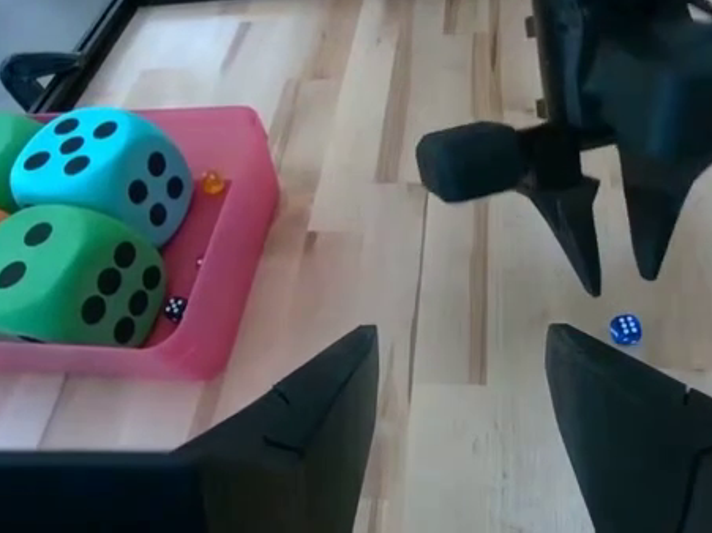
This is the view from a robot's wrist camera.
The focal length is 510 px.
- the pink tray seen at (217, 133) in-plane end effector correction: Left by 16.0 centimetres; up by 1.1 centimetres.
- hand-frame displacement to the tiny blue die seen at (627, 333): Right by 10.7 centimetres; down by 8.6 centimetres; forward by 16.1 centimetres.
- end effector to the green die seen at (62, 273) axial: 15.8 centimetres.
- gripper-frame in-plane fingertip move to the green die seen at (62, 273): Left by 20.5 centimetres; down by 4.9 centimetres.
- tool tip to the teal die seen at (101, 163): 30.9 centimetres.
